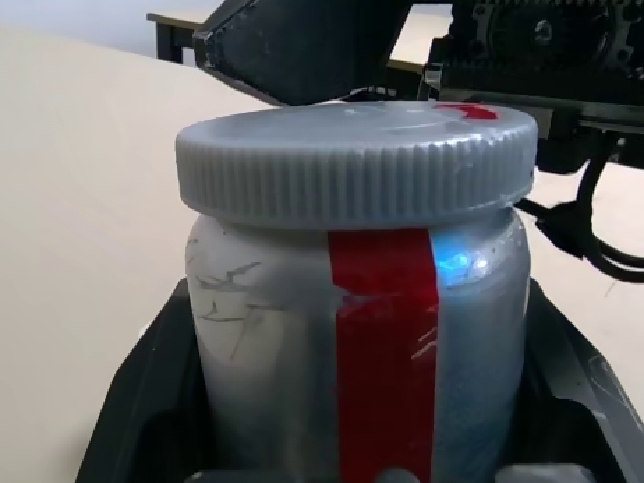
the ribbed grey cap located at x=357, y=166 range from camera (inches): 2.6
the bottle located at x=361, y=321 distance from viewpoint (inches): 2.7
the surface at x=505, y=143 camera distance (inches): 2.9
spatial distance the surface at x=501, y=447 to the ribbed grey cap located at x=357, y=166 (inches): 1.9
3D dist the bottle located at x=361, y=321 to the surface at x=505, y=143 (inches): 1.2
